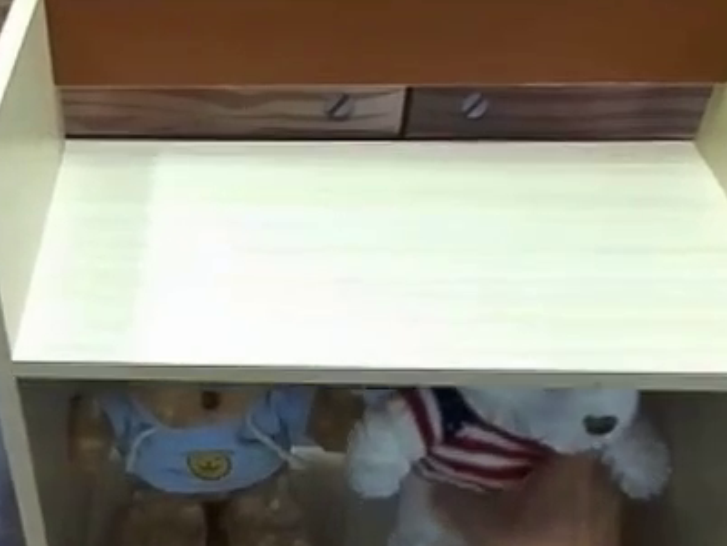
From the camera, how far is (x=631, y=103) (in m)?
0.747

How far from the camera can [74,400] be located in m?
0.627

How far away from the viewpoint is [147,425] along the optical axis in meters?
0.638

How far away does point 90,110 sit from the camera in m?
0.716

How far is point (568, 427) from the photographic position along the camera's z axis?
573 millimetres

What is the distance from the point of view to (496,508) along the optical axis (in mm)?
616

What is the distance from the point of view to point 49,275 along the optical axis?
498mm
